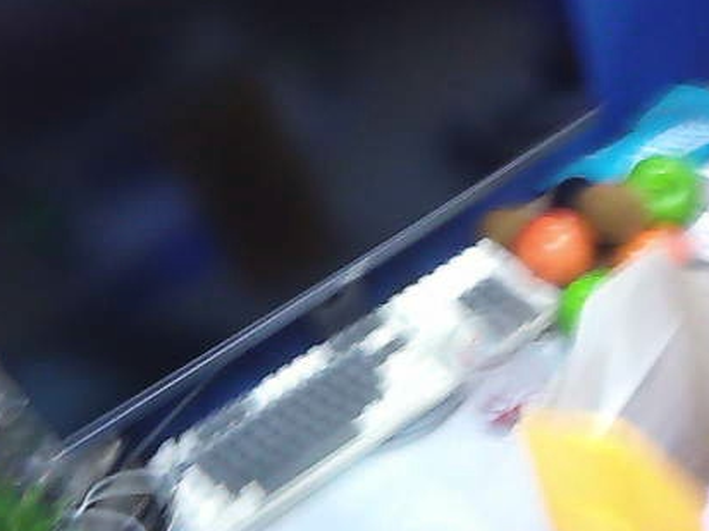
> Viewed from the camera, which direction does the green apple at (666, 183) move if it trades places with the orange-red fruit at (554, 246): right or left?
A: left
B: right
A
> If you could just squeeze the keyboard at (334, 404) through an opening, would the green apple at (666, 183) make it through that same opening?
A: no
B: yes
B
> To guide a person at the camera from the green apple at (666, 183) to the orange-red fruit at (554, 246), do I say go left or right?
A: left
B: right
A
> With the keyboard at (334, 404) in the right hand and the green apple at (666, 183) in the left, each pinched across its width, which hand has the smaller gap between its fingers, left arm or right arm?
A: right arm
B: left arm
B
